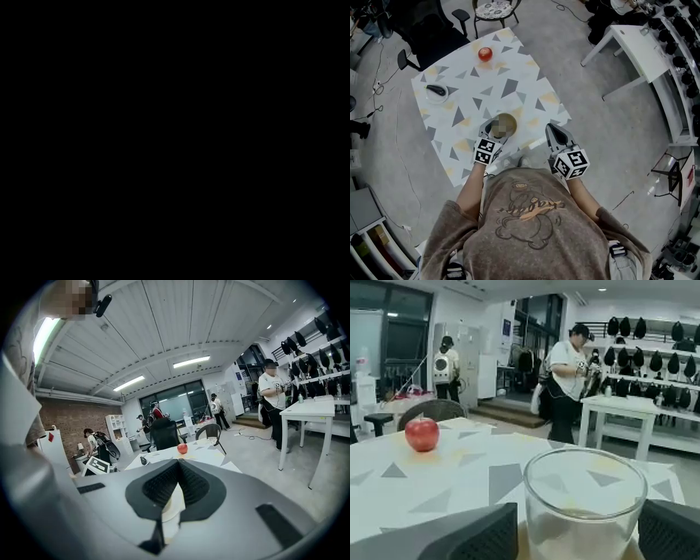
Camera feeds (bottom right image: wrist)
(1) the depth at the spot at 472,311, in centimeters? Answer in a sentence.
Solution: From the viewpoint of this photo, the spot at 472,311 is 390.4 cm away.
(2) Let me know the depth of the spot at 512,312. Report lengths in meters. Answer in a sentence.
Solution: The spot at 512,312 lies at roughly 4.889 m from the camera.
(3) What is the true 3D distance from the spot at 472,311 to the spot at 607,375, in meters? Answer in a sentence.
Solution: Taking depth into account, the spot at 472,311 and the spot at 607,375 are 3.619 m apart.
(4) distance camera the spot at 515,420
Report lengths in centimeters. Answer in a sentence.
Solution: The camera is separated from the spot at 515,420 by 322.7 cm.
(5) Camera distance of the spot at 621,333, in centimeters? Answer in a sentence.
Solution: In camera coordinates, the spot at 621,333 has a depth of 192.3 cm.
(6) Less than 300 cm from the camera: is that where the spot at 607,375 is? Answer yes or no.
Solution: Yes
